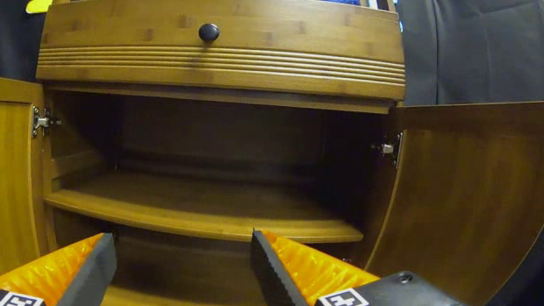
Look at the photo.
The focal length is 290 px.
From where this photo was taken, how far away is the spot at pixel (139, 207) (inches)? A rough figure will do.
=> Maybe 16 in.
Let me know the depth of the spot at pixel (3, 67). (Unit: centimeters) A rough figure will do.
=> I'd say 59 cm.
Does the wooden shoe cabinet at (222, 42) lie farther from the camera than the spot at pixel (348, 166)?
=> no
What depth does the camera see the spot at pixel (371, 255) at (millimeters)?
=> Approximately 381 mm.
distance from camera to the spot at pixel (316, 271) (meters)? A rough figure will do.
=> I'd say 0.12 m.
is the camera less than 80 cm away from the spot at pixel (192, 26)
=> yes
